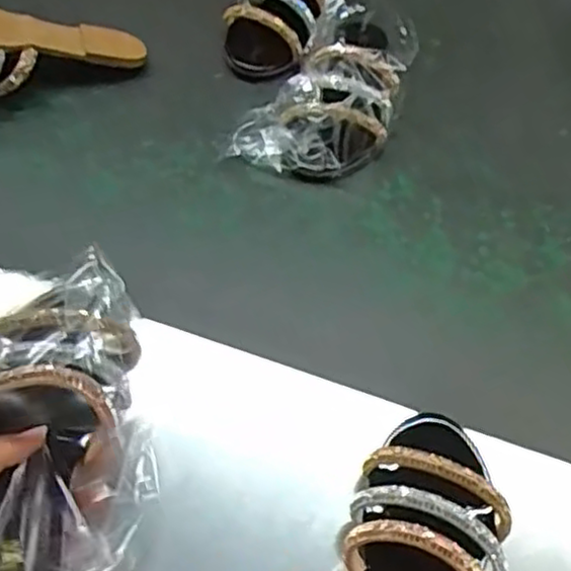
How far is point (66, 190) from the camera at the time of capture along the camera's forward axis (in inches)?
30.59

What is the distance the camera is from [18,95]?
764mm

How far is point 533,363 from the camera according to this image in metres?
0.633

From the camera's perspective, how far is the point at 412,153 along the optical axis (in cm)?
77.4

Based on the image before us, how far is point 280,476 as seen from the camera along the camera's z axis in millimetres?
528

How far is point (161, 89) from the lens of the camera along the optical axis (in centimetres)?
83.4

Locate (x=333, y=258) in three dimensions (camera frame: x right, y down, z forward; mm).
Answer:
(46, -25, 711)

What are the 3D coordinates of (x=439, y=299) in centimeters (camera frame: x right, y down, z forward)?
(13.8, 1.3, 66.5)

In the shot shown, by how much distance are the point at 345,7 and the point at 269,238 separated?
0.853ft

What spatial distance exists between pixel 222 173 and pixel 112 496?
0.404 metres

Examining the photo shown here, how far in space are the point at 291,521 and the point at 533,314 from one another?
0.290 m

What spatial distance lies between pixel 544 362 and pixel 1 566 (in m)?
0.464

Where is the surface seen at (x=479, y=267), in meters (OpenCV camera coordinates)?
(0.177, -0.016, 0.682)

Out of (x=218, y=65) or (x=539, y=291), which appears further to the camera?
(x=218, y=65)

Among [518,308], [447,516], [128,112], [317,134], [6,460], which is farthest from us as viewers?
[128,112]

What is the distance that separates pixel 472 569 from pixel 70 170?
550mm

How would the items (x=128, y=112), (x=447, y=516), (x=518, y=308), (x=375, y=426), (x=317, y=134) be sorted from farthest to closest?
(x=128, y=112), (x=317, y=134), (x=518, y=308), (x=375, y=426), (x=447, y=516)

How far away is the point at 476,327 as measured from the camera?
25.57 inches

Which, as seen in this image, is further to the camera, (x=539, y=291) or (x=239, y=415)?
(x=539, y=291)

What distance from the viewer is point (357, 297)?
684 mm

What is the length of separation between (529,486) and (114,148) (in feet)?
1.641

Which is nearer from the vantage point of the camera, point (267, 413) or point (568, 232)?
point (267, 413)

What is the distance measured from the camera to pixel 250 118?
74.2cm
